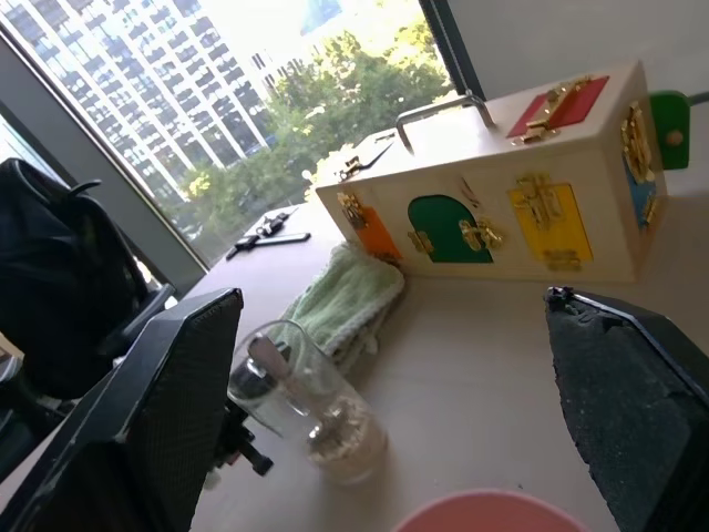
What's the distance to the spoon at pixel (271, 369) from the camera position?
The spoon at pixel (271, 369) lies at roughly 296 millimetres from the camera.
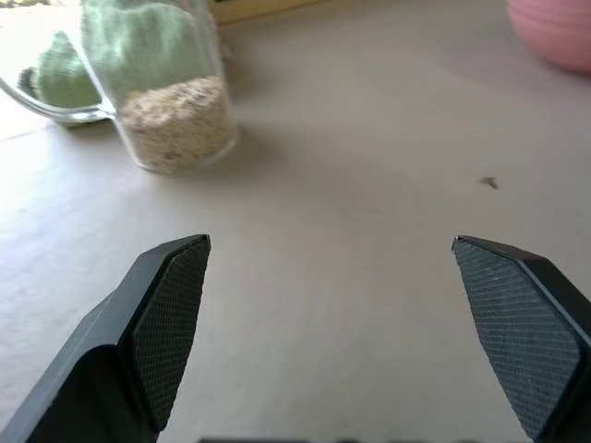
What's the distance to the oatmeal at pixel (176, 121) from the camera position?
The oatmeal at pixel (176, 121) lies at roughly 180 millimetres from the camera.
